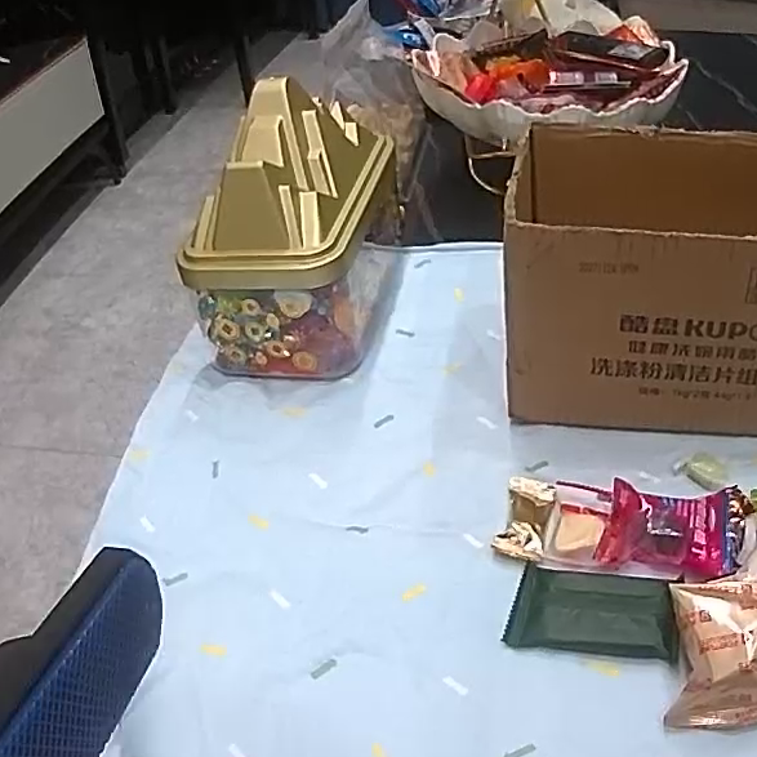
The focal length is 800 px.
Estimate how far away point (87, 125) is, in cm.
165.7
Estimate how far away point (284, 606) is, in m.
0.410
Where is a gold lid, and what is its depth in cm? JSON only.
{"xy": [304, 177], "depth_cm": 53.4}
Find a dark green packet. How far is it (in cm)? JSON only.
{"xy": [606, 614], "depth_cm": 39.1}
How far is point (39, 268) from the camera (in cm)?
152.8
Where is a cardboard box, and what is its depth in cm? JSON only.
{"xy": [685, 283], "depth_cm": 43.1}
